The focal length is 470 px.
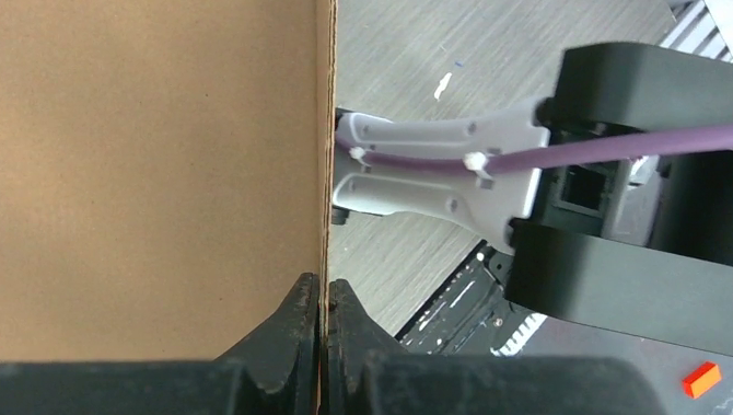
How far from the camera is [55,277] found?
18.3 centimetres

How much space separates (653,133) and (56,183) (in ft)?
0.715

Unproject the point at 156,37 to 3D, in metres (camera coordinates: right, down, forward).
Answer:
(-0.082, -0.067, 0.182)

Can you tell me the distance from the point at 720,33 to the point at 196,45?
2.201ft

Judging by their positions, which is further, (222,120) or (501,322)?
(501,322)

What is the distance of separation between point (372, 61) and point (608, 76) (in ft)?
1.046

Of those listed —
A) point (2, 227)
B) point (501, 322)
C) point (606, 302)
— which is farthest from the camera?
point (501, 322)

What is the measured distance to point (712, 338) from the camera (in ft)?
0.524

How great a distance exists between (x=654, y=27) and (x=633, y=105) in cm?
52.4

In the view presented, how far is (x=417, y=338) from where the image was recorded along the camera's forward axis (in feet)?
1.667

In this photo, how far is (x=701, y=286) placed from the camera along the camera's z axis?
15.9 cm

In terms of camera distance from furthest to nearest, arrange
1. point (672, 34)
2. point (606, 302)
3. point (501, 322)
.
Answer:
point (672, 34), point (501, 322), point (606, 302)

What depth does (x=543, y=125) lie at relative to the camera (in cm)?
17.8

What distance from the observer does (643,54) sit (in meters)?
0.154

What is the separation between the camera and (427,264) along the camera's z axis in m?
0.501

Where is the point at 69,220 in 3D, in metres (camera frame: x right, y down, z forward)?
(-0.121, 0.005, 0.183)

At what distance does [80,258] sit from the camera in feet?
0.606

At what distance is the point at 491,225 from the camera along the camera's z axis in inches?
7.42

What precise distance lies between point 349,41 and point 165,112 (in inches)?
11.32

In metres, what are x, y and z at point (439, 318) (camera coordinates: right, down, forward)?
(0.078, 0.120, 0.514)

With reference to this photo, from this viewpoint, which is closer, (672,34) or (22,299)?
(22,299)

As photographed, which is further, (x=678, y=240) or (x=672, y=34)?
(x=672, y=34)

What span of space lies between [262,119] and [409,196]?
0.289 feet
